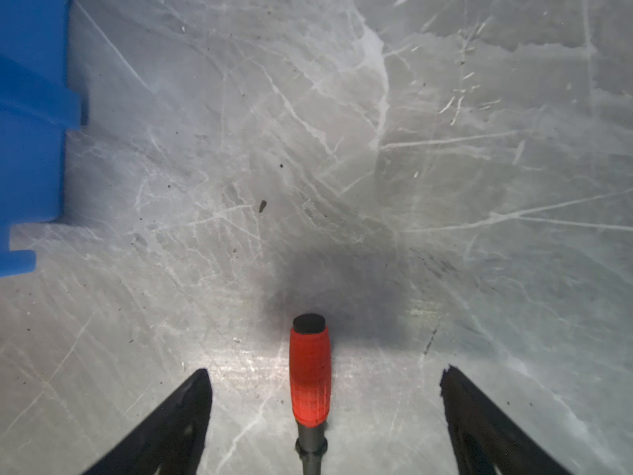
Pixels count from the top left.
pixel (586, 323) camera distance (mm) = 117
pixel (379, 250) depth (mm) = 122
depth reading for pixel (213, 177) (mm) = 125
